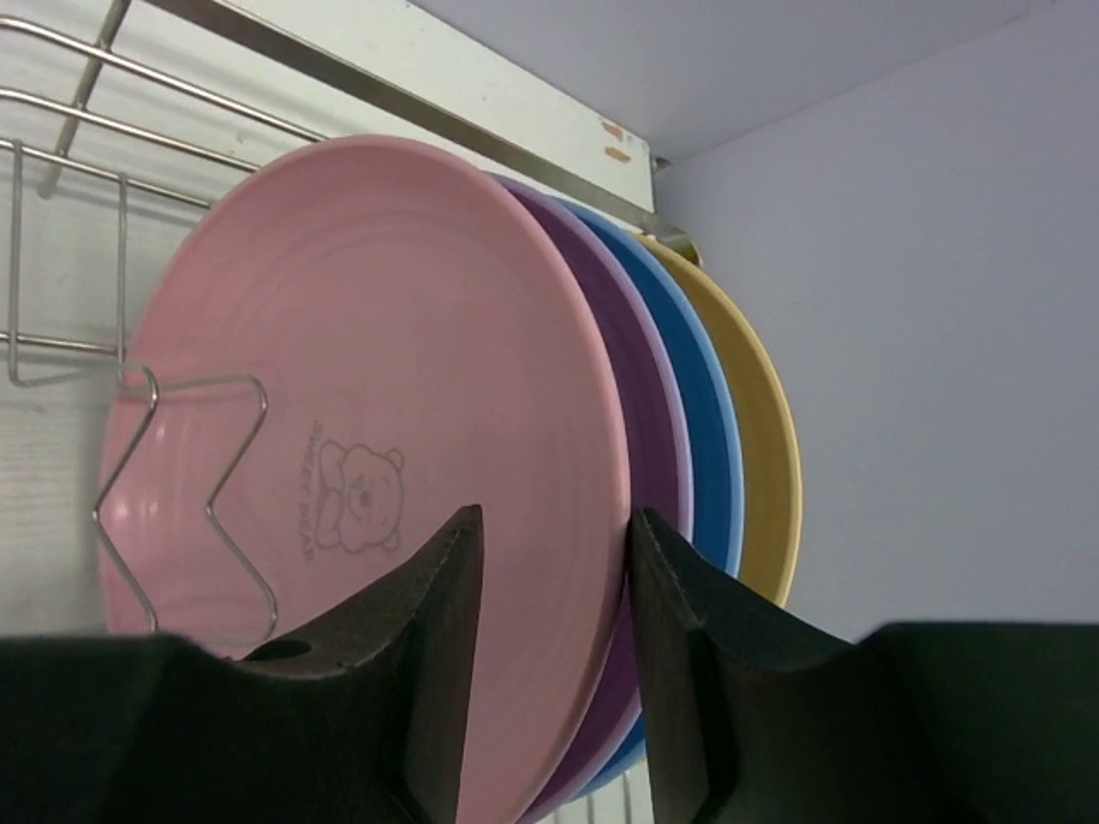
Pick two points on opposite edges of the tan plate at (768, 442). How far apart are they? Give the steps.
Real size ≈ 10.3 cm
Opposite edges: (699, 270), (791, 585)
Size in pixels = √((791 − 699)² + (585 − 270)²) = 328 px
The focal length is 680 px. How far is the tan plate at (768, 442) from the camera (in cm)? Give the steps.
Depth = focal length × real size ÷ size in pixels = 680 × 10.3 ÷ 328 = 21.4 cm
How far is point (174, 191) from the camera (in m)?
0.270
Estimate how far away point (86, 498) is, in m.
0.237
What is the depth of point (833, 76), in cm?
48.6
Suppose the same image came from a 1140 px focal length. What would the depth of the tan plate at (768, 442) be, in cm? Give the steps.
Depth = focal length × real size ÷ size in pixels = 1140 × 10.3 ÷ 328 = 35.8 cm
